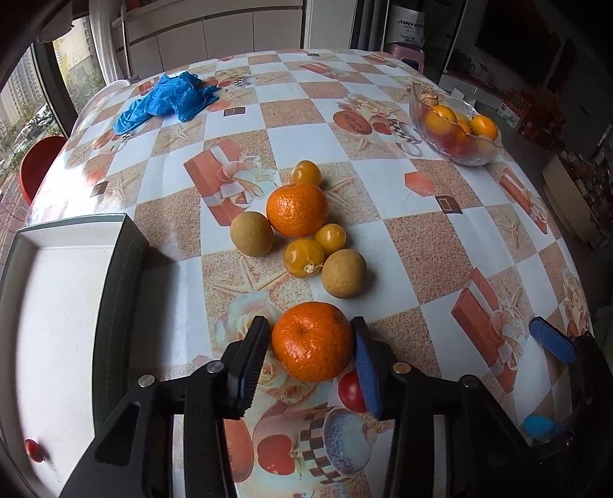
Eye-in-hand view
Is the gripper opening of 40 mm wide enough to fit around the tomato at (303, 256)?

yes

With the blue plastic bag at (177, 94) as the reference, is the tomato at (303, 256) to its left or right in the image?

right

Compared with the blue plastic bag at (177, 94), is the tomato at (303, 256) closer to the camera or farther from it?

closer

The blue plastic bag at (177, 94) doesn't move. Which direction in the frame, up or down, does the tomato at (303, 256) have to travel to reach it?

up

